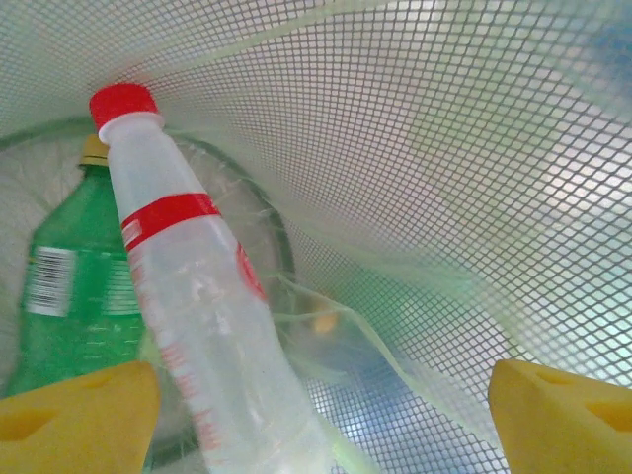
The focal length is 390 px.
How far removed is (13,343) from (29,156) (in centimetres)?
10.2

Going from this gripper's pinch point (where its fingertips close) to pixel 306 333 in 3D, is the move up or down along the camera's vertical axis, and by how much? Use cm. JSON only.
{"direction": "down", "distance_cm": 3.5}

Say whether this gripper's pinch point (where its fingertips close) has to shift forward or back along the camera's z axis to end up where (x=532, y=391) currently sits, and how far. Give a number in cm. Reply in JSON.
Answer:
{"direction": "back", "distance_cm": 1.8}

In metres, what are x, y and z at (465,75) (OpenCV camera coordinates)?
(0.047, -0.051, 0.123)

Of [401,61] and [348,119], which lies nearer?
[401,61]

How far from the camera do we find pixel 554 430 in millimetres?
70

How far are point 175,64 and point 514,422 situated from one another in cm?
17.2

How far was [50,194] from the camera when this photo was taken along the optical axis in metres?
0.217

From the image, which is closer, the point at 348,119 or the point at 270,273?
the point at 348,119

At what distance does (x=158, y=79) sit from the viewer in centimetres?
17.5

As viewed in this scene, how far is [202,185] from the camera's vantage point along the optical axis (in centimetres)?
25.7

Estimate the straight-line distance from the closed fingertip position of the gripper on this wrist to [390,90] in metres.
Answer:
0.104

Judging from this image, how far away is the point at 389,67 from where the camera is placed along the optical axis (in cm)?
13.3

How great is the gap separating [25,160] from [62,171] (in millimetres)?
18

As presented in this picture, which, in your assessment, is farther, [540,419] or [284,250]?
[284,250]

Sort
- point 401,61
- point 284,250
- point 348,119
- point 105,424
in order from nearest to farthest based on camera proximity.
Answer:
point 105,424
point 401,61
point 348,119
point 284,250

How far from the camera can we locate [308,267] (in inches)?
10.81

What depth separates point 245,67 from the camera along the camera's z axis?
0.522ft

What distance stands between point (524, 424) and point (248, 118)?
17.2 centimetres

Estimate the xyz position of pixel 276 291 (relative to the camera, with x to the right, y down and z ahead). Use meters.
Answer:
(-0.030, 0.041, 0.287)

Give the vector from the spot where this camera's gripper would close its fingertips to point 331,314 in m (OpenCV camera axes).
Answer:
(0.009, 0.020, 0.178)

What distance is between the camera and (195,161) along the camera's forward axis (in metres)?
0.252

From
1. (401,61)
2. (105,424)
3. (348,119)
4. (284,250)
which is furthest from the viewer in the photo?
(284,250)

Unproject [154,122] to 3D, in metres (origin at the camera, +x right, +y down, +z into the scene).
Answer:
(-0.074, -0.052, 0.176)

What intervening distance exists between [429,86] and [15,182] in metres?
0.218

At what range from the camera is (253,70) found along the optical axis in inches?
6.26
